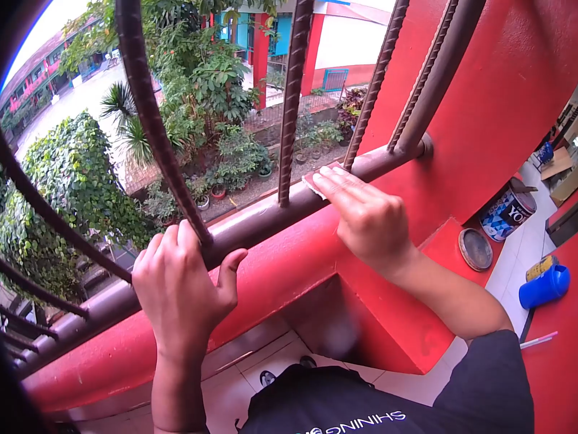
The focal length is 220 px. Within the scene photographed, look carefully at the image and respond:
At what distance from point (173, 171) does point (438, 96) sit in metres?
0.34

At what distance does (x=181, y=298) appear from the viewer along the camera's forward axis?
18.4cm

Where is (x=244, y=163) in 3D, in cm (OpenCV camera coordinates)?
(-104.5, -121.0, 493.8)

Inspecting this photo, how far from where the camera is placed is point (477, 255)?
1.034ft

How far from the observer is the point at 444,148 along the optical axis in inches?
13.28

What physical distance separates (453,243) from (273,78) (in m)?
5.29

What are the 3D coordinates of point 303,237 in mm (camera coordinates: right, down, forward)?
(22, 32, 347)

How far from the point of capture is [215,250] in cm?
22.9

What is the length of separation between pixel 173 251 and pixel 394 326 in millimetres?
302

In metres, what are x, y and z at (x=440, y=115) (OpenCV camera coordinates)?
(0.277, -0.194, 0.312)

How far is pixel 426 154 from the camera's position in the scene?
371 millimetres

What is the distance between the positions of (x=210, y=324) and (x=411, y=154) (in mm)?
396

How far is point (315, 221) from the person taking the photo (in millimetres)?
365

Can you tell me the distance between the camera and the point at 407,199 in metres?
0.48

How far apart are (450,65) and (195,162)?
233.01 inches

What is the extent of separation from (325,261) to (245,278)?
121 mm

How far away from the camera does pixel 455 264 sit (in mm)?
335

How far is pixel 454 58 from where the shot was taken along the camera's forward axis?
0.18m
